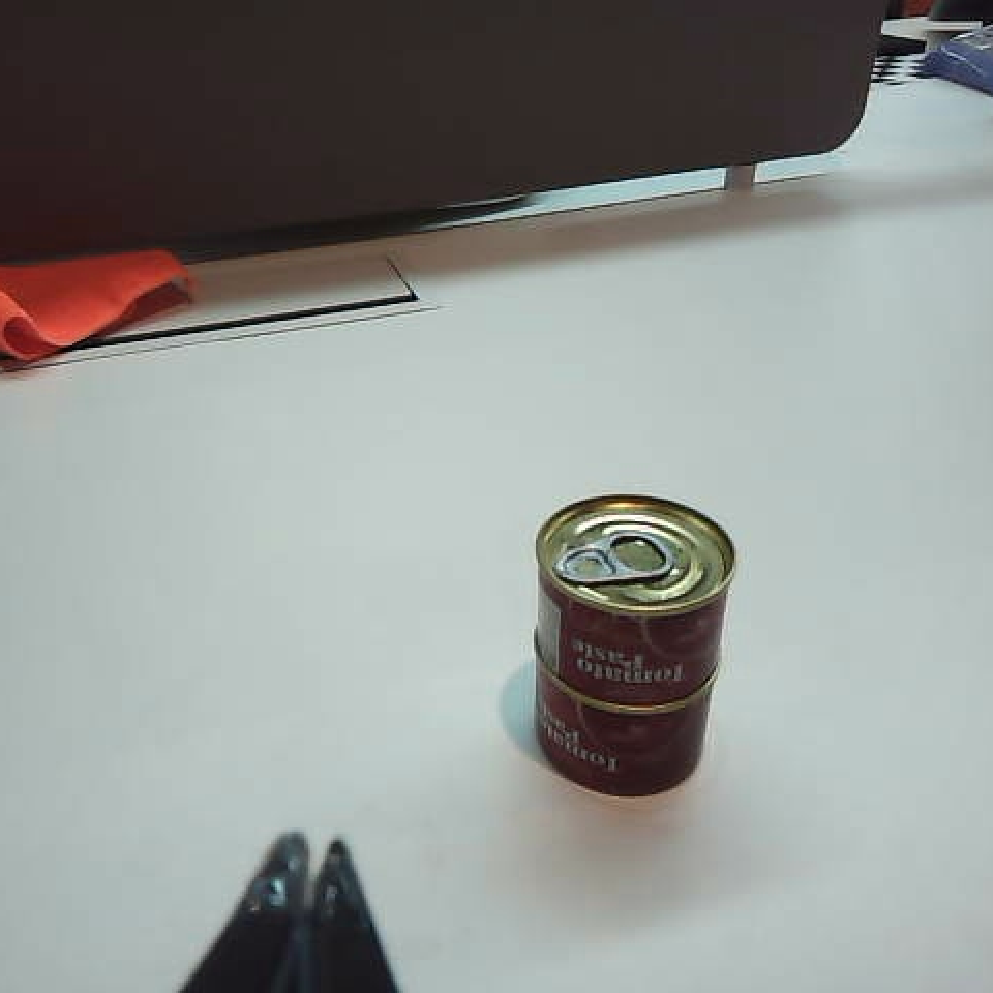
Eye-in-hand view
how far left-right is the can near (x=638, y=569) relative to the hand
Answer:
2.8 inches to the right
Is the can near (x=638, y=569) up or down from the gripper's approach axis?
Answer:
down
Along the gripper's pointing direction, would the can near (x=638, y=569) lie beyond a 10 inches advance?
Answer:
no
